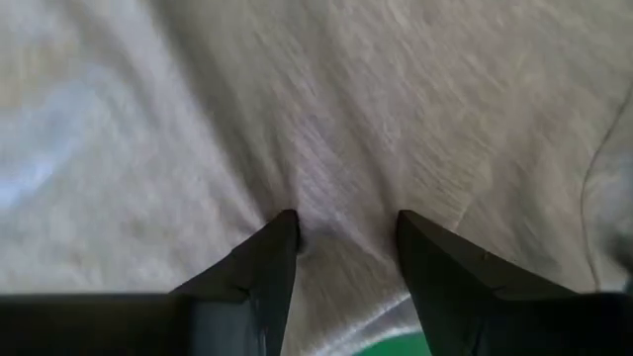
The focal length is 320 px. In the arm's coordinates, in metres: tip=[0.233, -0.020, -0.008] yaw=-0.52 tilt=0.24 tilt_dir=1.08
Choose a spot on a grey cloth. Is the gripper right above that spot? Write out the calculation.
Grey cloth: pixel (342, 169)
Going straight down, the gripper lands at: (345, 232)
Offset right in the picture ≈ -0.002 m
Offset up in the picture ≈ 0.022 m
Picture right, in the arm's axes = (cos(yaw), sin(yaw)) = (cos(-0.52), sin(-0.52)) = (0.868, -0.497)
Picture up, in the arm's axes = (-sin(yaw), cos(yaw)) = (0.497, 0.868)
Move = offset right * picture right + offset up * picture up = -0.002 * (0.868, -0.497) + 0.022 * (0.497, 0.868) = (0.009, 0.020) m
Target = tip + move = (0.233, -0.020) + (0.009, 0.020) = (0.242, 0.000) m
Distance to move = sqrt(0.009^2 + 0.020^2) = 0.022 m
Lined up (within 0.02 m)? 0.022 >= 0.02, so no
